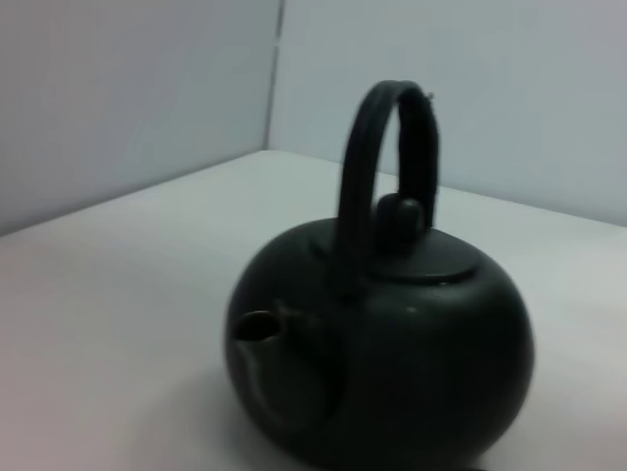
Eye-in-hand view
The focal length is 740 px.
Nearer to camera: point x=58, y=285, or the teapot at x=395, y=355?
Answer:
teapot at x=395, y=355
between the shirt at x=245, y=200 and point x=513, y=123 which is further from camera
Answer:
Can't see any shirt
